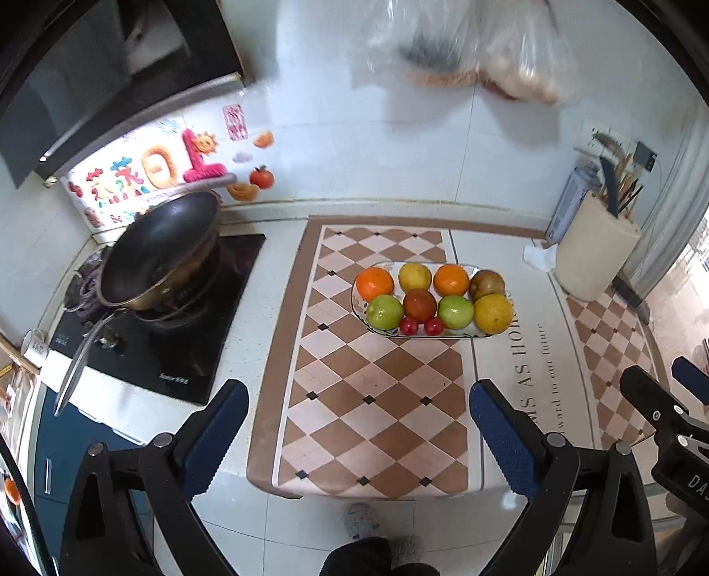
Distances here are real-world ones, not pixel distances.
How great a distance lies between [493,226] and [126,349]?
2.959ft

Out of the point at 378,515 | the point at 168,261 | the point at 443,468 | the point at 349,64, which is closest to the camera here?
the point at 443,468

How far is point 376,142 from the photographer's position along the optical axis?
506mm

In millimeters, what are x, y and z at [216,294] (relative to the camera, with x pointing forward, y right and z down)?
(512, -281, 10)

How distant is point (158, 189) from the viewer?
1.927 ft

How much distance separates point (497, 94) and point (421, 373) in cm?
51.2

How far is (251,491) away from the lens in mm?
877

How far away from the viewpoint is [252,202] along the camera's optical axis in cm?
63.9

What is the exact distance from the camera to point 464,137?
1.545 ft

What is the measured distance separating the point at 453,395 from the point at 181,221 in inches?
24.82

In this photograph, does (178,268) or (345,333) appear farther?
(345,333)

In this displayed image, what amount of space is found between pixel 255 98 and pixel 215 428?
1.866 feet

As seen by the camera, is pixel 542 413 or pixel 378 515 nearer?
pixel 542 413

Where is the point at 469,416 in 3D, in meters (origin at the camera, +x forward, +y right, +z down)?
(0.349, 0.170, 0.188)

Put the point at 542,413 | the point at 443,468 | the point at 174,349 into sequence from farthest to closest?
the point at 174,349 > the point at 542,413 > the point at 443,468

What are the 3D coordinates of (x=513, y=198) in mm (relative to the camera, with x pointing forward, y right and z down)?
(566, 382, -220)

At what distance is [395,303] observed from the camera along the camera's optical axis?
16.36 inches

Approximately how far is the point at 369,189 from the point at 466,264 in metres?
0.269

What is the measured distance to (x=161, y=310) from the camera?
0.420 m

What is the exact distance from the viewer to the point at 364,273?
455 millimetres

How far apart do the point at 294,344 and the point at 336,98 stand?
0.457m

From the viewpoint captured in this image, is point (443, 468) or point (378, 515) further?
point (378, 515)

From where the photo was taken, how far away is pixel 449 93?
40.2cm
